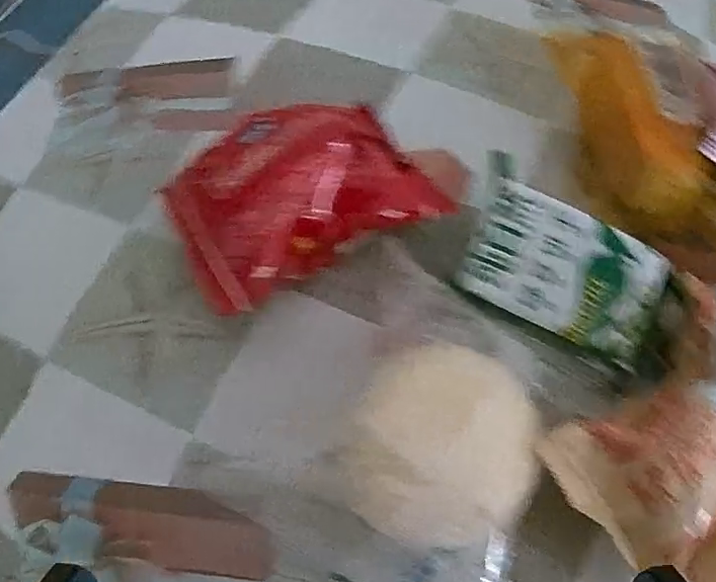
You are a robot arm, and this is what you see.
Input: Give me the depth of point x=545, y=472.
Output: I'd estimate 18.8 centimeters.
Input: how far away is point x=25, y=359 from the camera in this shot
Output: 20.8 centimeters from the camera.
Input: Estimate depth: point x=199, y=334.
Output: Point x=199, y=334 sits about 21.2 centimeters away.
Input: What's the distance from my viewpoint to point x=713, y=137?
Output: I'd estimate 19.3 centimeters.
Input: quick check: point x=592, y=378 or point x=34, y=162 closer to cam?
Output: Closer: point x=592, y=378
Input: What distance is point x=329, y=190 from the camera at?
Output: Maybe 20.5 centimeters.
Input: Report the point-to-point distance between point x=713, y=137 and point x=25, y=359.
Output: They're about 26.3 centimeters apart.
